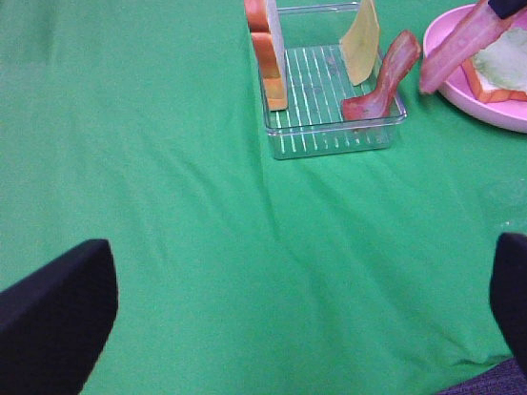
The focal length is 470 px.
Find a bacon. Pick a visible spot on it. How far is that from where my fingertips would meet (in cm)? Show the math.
Where the fingertips would meet: pixel (302, 268), depth: about 12.1 cm
Bacon: pixel (481, 27), depth: about 43.8 cm
Forward = object depth - fingertip depth = 43.8 - 12.1 = 31.7 cm
Right of the fingertips: about 16.5 cm
Down from the fingertips: about -14.1 cm
Distance = sqrt(forward^2 + right^2 + down^2) = sqrt(31.7^2 + 16.5^2 + (-14.1)^2) = 38.4 cm
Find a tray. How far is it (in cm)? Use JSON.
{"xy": [312, 128], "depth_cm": 43.8}
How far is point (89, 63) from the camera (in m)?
0.553
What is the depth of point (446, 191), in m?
0.443
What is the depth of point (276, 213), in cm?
42.5
